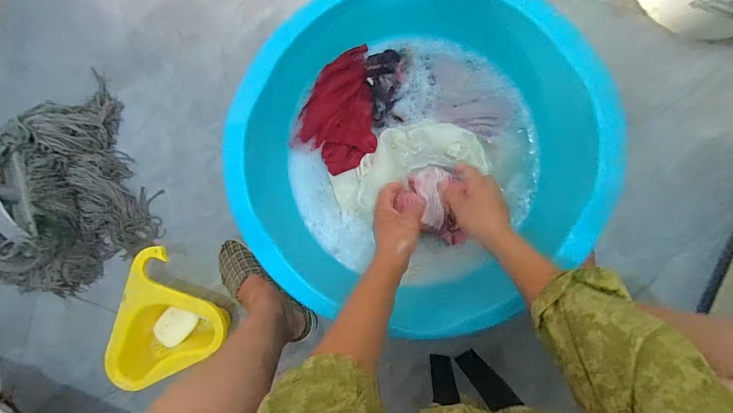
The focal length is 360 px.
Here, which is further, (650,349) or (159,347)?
(159,347)

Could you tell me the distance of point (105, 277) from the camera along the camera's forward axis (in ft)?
2.36

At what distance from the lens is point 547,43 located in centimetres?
43.6

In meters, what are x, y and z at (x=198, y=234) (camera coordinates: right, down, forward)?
(-0.323, 0.055, 0.691)

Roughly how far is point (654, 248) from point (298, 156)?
0.62 m

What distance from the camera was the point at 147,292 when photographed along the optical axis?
63.1 cm

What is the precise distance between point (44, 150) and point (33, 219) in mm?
130

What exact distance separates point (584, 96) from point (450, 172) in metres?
0.20

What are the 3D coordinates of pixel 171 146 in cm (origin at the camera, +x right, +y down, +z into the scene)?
(-37.8, -11.6, 69.4)

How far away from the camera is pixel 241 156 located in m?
0.46

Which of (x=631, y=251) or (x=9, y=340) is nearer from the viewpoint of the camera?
(x=631, y=251)

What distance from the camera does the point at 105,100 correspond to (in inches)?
27.93

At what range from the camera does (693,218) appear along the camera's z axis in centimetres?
59.6

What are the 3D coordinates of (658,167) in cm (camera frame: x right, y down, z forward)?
(49.8, -6.7, 61.2)

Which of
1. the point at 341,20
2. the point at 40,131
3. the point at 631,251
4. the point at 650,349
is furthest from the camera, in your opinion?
the point at 40,131

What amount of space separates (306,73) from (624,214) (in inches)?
22.45

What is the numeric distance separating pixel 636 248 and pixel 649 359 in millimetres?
427

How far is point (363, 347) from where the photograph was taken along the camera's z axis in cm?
36.3

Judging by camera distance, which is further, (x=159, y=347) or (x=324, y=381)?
(x=159, y=347)

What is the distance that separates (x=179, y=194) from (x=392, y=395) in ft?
1.81

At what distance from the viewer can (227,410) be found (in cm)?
35.0

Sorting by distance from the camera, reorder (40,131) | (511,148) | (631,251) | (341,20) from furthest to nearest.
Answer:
(40,131)
(631,251)
(511,148)
(341,20)

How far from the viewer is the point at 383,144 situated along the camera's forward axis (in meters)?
0.57
